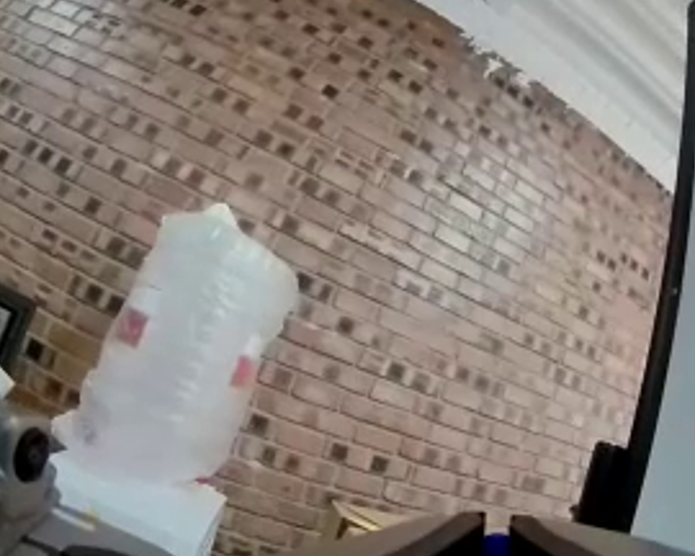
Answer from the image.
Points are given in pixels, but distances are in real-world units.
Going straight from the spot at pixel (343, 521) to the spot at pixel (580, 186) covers 133.6 cm.
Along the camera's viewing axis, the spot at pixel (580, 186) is 126.5 cm out.
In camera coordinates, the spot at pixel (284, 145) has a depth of 111.8 cm.
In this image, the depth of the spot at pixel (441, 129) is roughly 121.0 cm.
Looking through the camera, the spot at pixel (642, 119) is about 161.5 cm away.
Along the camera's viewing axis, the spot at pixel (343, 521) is 64.0 cm out.
